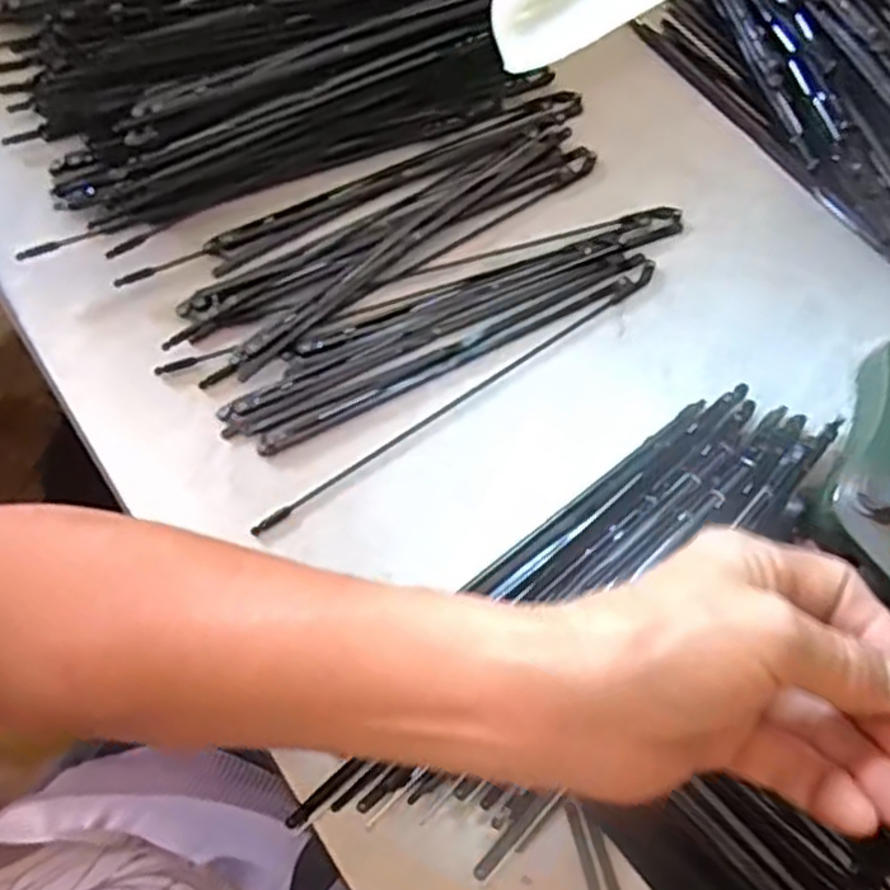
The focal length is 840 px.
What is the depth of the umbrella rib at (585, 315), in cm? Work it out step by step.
Opposite edges: (255, 524), (652, 264)
True size ≈ 19.7 cm
Size in pixels = √((652 - 255)² + (524 - 264)²) = 475 px
Depth = focal length · true size / size in pixels = 840 · 19.7 / 475 = 34.8 cm
